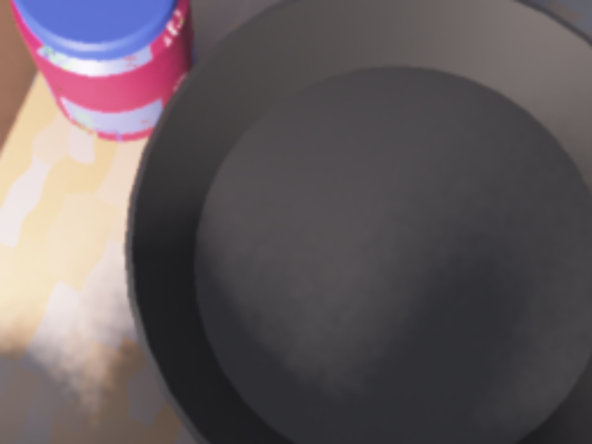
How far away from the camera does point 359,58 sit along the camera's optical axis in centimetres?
55.0

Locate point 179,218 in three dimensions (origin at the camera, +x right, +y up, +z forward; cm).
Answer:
(-5.1, 0.1, 52.2)

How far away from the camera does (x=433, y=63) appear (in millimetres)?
553

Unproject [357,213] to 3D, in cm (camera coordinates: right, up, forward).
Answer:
(2.8, 0.3, 53.9)

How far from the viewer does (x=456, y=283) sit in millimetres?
535

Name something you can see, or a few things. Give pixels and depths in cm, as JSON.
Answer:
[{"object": "jar", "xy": [102, 10], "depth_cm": 43.6}, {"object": "pan", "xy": [445, 267], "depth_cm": 53.6}]

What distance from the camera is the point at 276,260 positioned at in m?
0.533

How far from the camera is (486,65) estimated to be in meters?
0.547

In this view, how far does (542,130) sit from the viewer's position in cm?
55.2

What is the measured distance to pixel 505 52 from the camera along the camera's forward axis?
0.539 meters

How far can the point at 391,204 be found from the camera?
0.541 m
